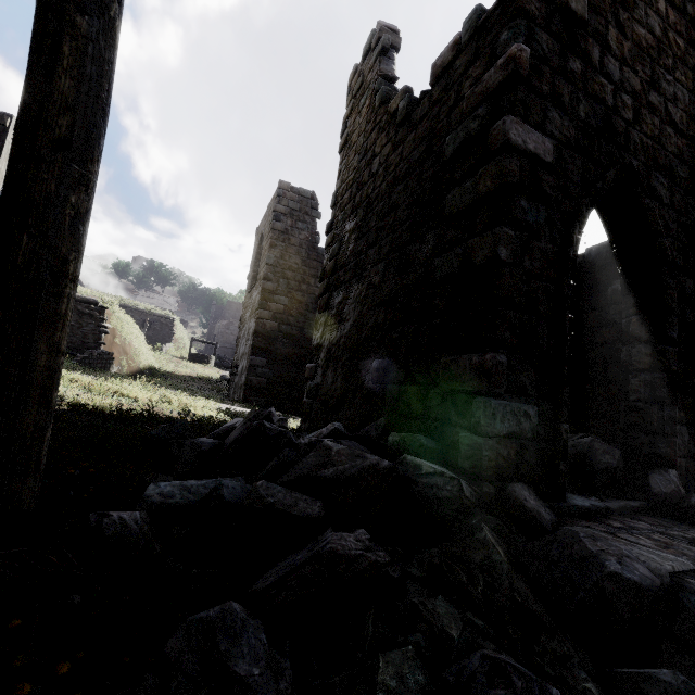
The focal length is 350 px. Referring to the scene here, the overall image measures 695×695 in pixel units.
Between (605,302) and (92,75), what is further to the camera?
(605,302)

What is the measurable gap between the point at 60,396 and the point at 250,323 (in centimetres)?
1181

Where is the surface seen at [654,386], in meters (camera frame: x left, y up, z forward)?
(-3.90, -0.49, 4.42)

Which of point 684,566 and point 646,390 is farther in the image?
point 646,390

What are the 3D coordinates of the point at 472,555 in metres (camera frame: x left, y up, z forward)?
(-0.90, -1.49, 2.49)

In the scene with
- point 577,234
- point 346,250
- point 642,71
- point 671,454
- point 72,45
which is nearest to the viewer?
point 72,45

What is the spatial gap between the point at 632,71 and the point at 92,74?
20.6 feet

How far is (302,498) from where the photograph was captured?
211 cm

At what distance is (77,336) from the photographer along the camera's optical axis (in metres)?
14.5

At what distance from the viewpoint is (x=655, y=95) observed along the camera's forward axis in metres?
4.86

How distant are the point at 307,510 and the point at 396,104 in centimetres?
699

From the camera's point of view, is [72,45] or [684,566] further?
[684,566]

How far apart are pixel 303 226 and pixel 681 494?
618 inches

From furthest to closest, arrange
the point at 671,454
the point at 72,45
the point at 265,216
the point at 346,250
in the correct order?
the point at 265,216
the point at 346,250
the point at 671,454
the point at 72,45

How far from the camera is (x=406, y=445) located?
3.51 metres

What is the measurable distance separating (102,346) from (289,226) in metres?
9.61

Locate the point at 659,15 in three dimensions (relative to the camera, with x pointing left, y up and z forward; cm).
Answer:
(-456, 485, 508)

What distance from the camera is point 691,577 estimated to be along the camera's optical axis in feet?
7.27

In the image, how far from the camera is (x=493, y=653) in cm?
149

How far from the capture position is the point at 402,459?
111 inches

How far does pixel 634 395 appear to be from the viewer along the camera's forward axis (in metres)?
4.50

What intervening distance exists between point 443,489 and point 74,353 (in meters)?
15.5

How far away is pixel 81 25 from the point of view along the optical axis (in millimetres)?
2131
